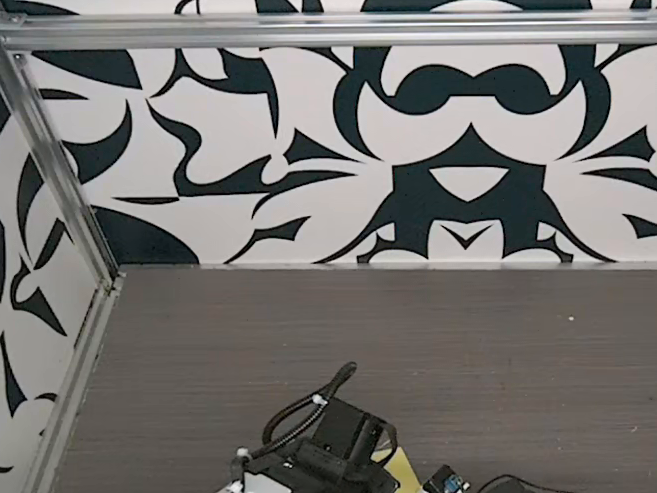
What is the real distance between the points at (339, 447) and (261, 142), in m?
0.57
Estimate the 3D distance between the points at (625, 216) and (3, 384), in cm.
94.5
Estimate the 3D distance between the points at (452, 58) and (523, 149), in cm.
17.7
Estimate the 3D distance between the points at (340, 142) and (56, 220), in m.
0.45
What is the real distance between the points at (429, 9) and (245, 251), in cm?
51.0
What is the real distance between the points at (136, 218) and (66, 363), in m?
0.25
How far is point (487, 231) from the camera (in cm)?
124.1
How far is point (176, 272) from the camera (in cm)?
129.1
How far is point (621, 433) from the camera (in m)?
1.05
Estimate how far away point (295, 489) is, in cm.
63.9
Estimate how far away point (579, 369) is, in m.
1.12
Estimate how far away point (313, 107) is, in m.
1.06
